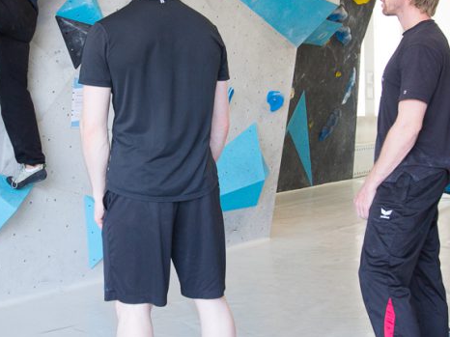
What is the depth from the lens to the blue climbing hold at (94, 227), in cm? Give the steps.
Edge pixels: (90, 196), (96, 265)
Physical size parallel to the image plane ≈ 35.8 cm
Size in pixels = √((96 − 90)² + (265 − 196)²) = 69 px
Focal length ≈ 640 px
Depth = focal length × physical size ÷ size in pixels = 640 × 35.8 ÷ 69 = 332.1 cm
